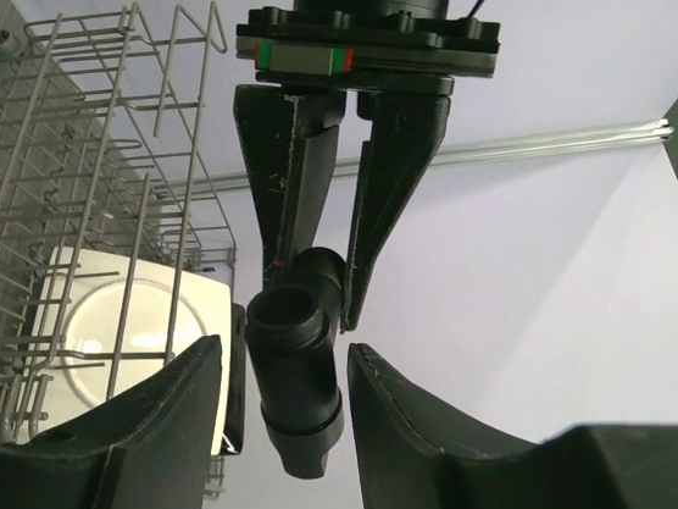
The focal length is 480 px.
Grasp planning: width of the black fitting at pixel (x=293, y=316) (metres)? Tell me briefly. Probably around 0.022 metres.
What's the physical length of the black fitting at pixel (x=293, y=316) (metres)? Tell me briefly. 0.070 metres end to end.
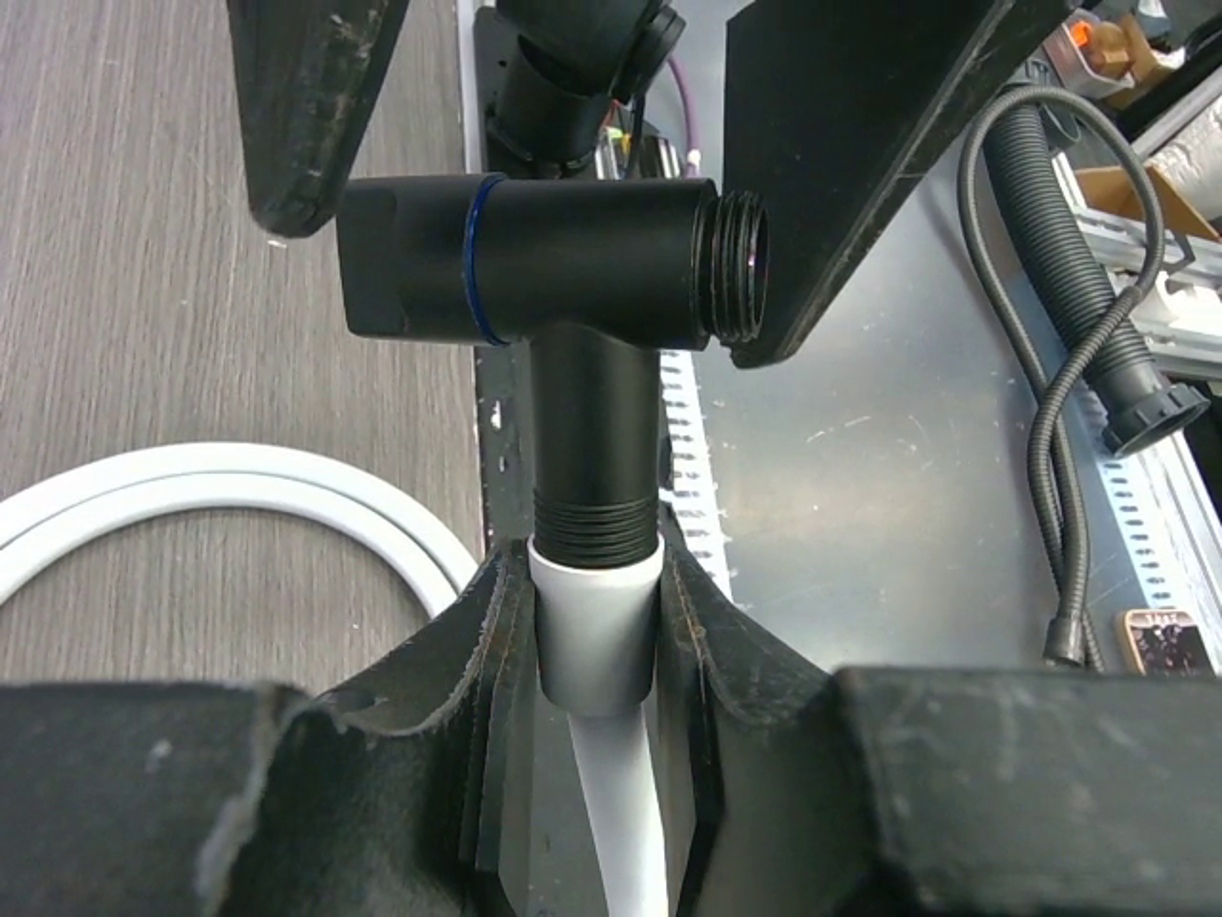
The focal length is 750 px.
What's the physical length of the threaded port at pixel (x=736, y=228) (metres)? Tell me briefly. 0.021 metres end to end.
